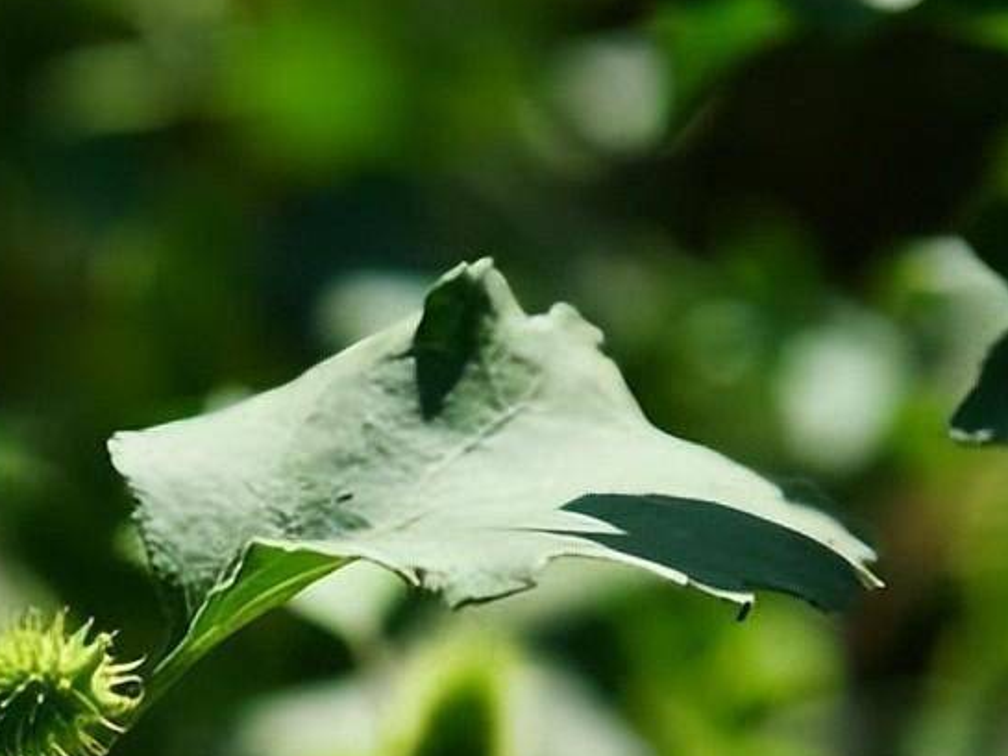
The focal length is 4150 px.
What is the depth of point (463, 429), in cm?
32.0
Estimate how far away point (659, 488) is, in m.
0.307
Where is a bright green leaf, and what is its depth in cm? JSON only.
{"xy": [472, 468], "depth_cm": 31.6}
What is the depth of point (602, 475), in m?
0.309
